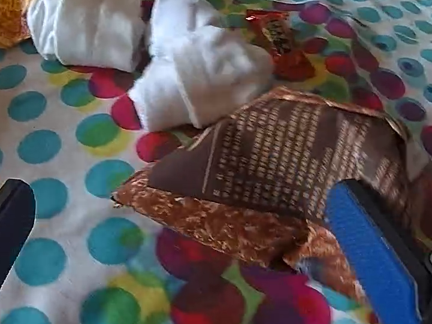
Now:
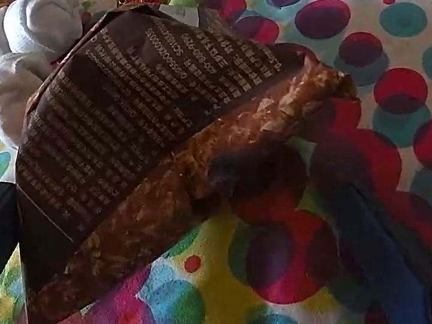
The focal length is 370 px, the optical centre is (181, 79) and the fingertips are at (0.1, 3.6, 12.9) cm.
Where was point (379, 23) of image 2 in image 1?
out of view
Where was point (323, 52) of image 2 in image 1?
out of view
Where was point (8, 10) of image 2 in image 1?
[161, 1]
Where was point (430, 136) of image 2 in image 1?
out of view
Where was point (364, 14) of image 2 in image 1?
out of view
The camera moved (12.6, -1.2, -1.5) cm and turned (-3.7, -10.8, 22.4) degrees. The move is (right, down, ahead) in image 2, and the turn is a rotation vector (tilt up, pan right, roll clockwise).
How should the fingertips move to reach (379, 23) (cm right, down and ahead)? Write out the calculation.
In image 1: out of view, so can't triangulate
Estimated depth ~ 15.4 cm
Right of the camera ~ 9.2 cm
Down from the camera ~ -2.6 cm
From the fingertips = (right, down, depth) - fingertips = (9.2, -2.6, 15.4) - (0.1, 3.6, 12.9) = (9.1, -6.2, 2.5) cm
Between the fingers? no
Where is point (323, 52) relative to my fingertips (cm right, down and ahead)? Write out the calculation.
In image 1: out of view, so can't triangulate
Estimated depth ~ 15.7 cm
Right of the camera ~ 6.3 cm
Down from the camera ~ -1.2 cm
From the fingertips = (right, down, depth) - fingertips = (6.3, -1.2, 15.7) - (0.1, 3.6, 12.9) = (6.2, -4.8, 2.8) cm
Between the fingers? no
